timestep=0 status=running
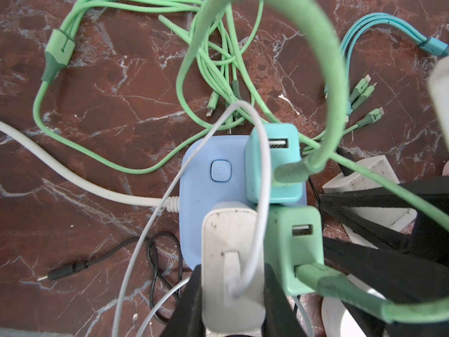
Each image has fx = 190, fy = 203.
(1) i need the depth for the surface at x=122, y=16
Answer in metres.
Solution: 0.180
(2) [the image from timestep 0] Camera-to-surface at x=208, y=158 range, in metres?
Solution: 0.135
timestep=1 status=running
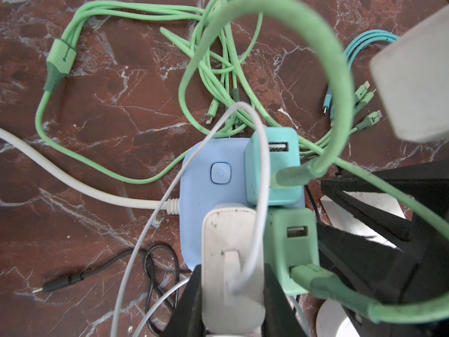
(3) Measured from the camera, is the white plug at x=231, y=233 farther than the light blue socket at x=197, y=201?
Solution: Nope.
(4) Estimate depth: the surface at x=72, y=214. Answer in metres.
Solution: 0.160
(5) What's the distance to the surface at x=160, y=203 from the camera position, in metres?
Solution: 0.159
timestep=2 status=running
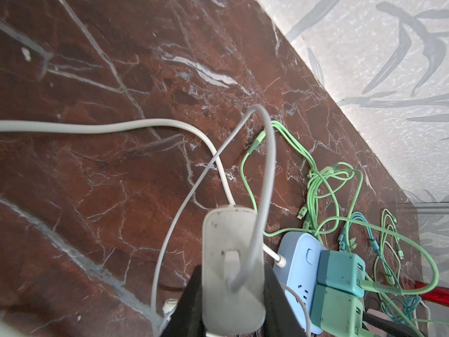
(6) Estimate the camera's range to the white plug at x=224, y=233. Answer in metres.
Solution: 0.082
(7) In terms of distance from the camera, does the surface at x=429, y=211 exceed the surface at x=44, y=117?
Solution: Yep.
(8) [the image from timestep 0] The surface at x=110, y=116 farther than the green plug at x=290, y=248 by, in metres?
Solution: 0.077
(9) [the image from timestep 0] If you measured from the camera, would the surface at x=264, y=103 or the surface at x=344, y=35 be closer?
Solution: surface at x=264, y=103
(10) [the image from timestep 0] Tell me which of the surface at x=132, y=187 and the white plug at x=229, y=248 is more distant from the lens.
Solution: surface at x=132, y=187
